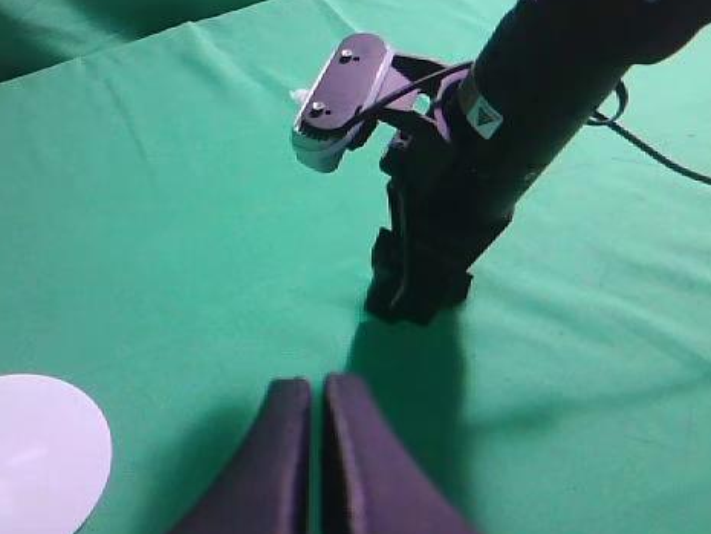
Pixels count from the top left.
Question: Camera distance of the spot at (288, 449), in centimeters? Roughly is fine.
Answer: 9 cm

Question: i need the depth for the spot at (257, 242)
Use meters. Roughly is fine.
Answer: 0.51 m

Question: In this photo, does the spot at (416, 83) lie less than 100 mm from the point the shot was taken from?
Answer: no

